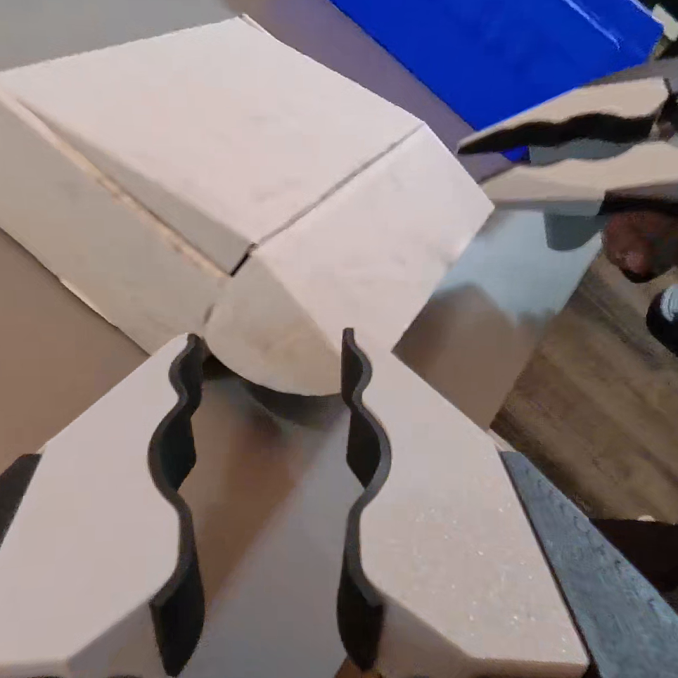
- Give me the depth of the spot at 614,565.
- 7.7 centimeters
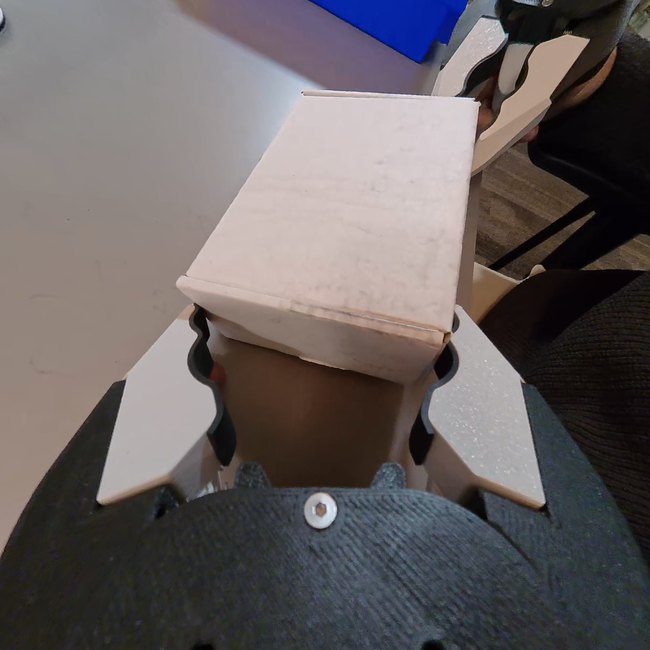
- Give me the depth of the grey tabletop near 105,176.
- 17.0 centimeters
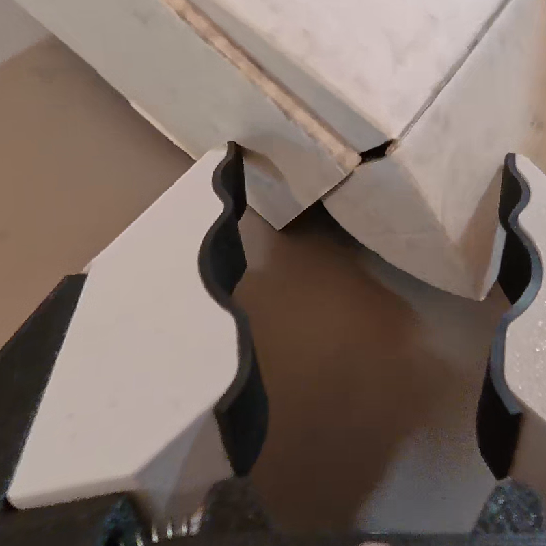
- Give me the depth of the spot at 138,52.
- 14.6 centimeters
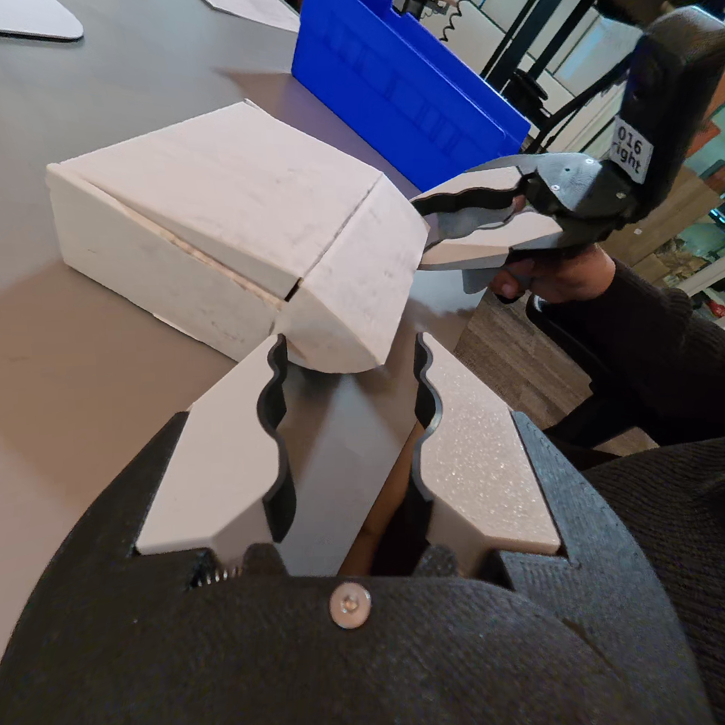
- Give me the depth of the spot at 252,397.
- 9.6 centimeters
